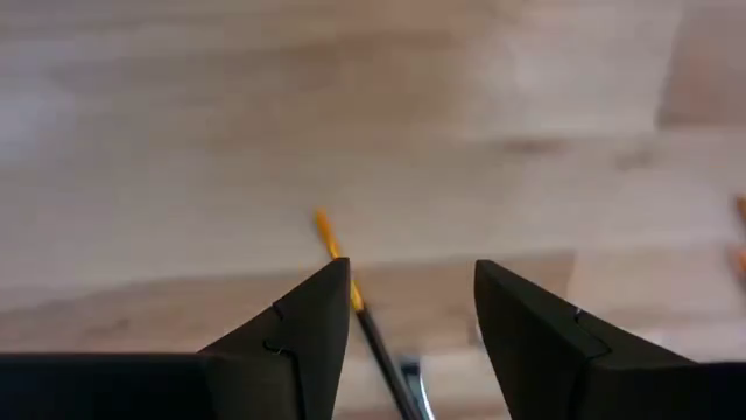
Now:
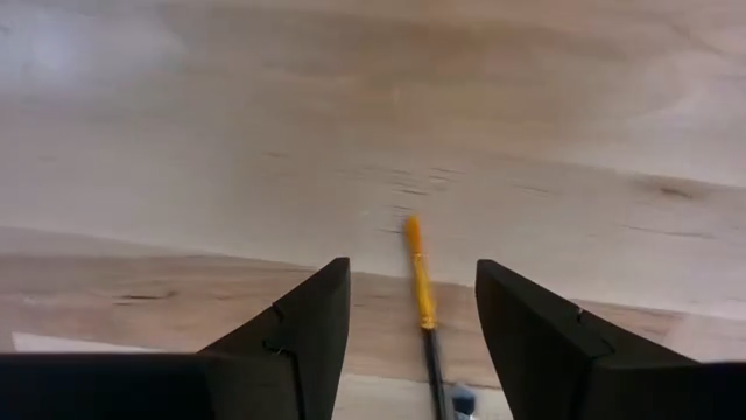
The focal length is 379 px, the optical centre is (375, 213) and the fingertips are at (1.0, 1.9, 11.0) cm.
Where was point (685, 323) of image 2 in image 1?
[578, 261]
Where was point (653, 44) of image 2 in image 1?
[480, 28]
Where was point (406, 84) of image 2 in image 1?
[279, 96]
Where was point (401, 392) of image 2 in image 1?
[350, 369]
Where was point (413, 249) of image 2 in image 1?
[327, 240]
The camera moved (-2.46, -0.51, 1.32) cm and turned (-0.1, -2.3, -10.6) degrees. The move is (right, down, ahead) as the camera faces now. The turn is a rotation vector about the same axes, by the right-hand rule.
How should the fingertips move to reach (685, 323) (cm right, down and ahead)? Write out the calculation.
In image 1: (578, 261)
Lens distortion: small
Corrected for the turn = (578, 261) rotated by (0.1, 2.3, 10.6) degrees = (585, 300)
Disparity in x = 585 - 685 = -100 px
Pixels from centre = 585 - 375 = 210 px
Depth = (focal length · move right - pixels from centre · move ahead) / disparity = (379 · (-2.46) - 210 · 1.32) / (-100) = (-932.34 - 277.2) / (-100) = -1209.54 / (-100) = 12.1 cm
Right of the camera ≈ 10.1 cm
Down from the camera ≈ 3.6 cm
From the fingertips = (right, down, depth) - fingertips = (10.1, 3.6, 12.1) - (1.0, 1.9, 11.0) = (9.1, 1.7, 1.1) cm
Would closing now pinch that exact spot? no
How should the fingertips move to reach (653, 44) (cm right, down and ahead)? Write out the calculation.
In image 1: (480, 28)
Lens distortion: small
Corrected for the turn = (480, 28) rotated by (0.1, 2.3, 10.6) degrees = (530, 49)
Disparity in x = 530 - 653 = -123 px
Pixels from centre = 530 - 375 = 155 px
Depth = (focal length · move right - pixels from centre · move ahead) / disparity = (379 · (-2.46) - 155 · 1.32) / (-123) = (-932.34 - 204.6) / (-123) = -1136.94 / (-123) = 9.2 cm
Right of the camera = (x - centre x) · depth / focal length = (653 - 375) · 9.2 / 379 = 6.7 cm
Down from the camera = (y - centre y) · depth / focal length = (44 - 213) · 9.2 / 379 = -4.1 cm
From the fingertips = (right, down, depth) - fingertips = (6.7, -4.1, 9.2) - (1.0, 1.9, 11.0) = (5.7, -6.0, -1.8) cm
Would closing now pinch that exact spot? no
